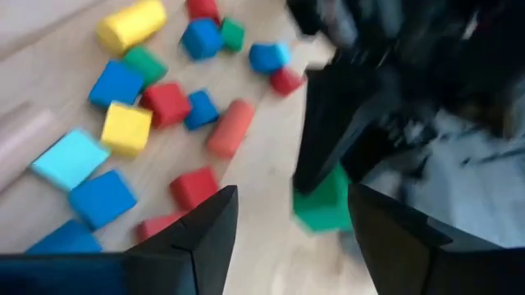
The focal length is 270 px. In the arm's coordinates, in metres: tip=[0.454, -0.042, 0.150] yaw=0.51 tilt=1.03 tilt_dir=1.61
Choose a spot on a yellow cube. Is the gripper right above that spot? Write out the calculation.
Yellow cube: at (128, 119)
Spot straight below the gripper: (164, 243)
Offset right in the picture ≈ -0.055 m
Offset up in the picture ≈ 0.079 m
Picture right, in the arm's axes = (cos(yaw), sin(yaw)) = (cos(0.51), sin(0.51)) = (0.873, 0.488)
Picture up, in the arm's axes = (-sin(yaw), cos(yaw)) = (-0.488, 0.873)
Move = offset right × picture right + offset up × picture up = -0.055 × (0.873, 0.488) + 0.079 × (-0.488, 0.873) = (-0.087, 0.042) m
Goal = tip + move = (0.454, -0.042) + (-0.087, 0.042) = (0.367, 0.000) m
Length of the move = √((-0.087)² + 0.042²) = 0.097 m
Lined up (within 0.02 m)? 0.097 ≥ 0.02, so no
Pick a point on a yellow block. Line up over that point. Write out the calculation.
Yellow block: at (125, 29)
Spot straight below the gripper: (164, 243)
Offset right in the picture ≈ -0.078 m
Offset up in the picture ≈ 0.161 m
Picture right, in the arm's axes = (cos(yaw), sin(yaw)) = (cos(0.51), sin(0.51)) = (0.873, 0.488)
Picture up, in the arm's axes = (-sin(yaw), cos(yaw)) = (-0.488, 0.873)
Move = offset right × picture right + offset up × picture up = -0.078 × (0.873, 0.488) + 0.161 × (-0.488, 0.873) = (-0.147, 0.102) m
Goal = tip + move = (0.454, -0.042) + (-0.147, 0.102) = (0.307, 0.060) m
Length of the move = √((-0.147)² + 0.102²) = 0.179 m
Lined up before the move (within 0.02 m)? 0.179 ≥ 0.02, so no
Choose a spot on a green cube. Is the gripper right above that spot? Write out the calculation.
Green cube: at (141, 60)
Spot straight below the gripper: (164, 243)
Offset right in the picture ≈ -0.059 m
Offset up in the picture ≈ 0.143 m
Picture right, in the arm's axes = (cos(yaw), sin(yaw)) = (cos(0.51), sin(0.51)) = (0.873, 0.488)
Picture up, in the arm's axes = (-sin(yaw), cos(yaw)) = (-0.488, 0.873)
Move = offset right × picture right + offset up × picture up = -0.059 × (0.873, 0.488) + 0.143 × (-0.488, 0.873) = (-0.121, 0.096) m
Goal = tip + move = (0.454, -0.042) + (-0.121, 0.096) = (0.333, 0.054) m
Length of the move = √((-0.121)² + 0.096²) = 0.154 m
Lined up (within 0.02 m)? 0.154 ≥ 0.02, so no
